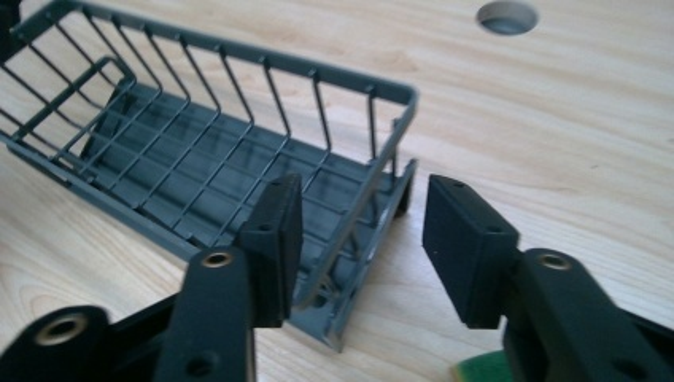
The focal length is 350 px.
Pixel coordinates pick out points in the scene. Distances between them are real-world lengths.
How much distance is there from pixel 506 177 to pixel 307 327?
153mm

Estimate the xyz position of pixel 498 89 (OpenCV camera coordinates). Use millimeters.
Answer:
(122, -76, 258)

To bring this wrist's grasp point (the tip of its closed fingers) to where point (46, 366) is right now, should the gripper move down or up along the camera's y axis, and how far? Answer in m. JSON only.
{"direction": "down", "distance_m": 0.018}

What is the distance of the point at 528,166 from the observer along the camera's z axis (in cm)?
22.3

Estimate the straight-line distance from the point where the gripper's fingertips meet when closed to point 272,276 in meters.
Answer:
0.045

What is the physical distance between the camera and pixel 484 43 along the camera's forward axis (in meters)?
0.286

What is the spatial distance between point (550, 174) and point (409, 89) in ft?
0.470

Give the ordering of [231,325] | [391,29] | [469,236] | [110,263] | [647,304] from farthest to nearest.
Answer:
[391,29] > [110,263] > [647,304] > [469,236] > [231,325]

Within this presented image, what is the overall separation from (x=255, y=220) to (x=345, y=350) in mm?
132

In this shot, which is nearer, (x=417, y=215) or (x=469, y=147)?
(x=417, y=215)

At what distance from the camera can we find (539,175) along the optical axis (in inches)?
8.60

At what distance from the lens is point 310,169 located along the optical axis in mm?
203

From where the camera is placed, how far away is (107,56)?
24.5 cm

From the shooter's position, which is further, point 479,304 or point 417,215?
point 417,215

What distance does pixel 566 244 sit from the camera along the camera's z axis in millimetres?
195

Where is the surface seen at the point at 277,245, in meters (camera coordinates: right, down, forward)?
(-0.013, 0.012, 0.074)

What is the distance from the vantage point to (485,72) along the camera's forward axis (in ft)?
0.884

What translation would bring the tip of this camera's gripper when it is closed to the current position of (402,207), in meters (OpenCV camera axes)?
(0.032, 0.004, 0.100)

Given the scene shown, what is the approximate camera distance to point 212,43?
168 mm

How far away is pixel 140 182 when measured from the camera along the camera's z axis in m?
0.223

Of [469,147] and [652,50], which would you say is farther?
[652,50]

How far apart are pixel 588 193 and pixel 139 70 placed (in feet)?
1.255

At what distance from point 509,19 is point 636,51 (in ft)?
0.330

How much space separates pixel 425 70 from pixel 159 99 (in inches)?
7.99

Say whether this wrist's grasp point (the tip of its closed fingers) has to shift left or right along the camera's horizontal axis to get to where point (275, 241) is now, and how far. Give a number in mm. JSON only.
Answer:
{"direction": "left", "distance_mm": 22}

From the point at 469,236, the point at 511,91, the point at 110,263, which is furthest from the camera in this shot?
the point at 511,91

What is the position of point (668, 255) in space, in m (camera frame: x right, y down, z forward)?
(0.179, 0.035, 0.185)
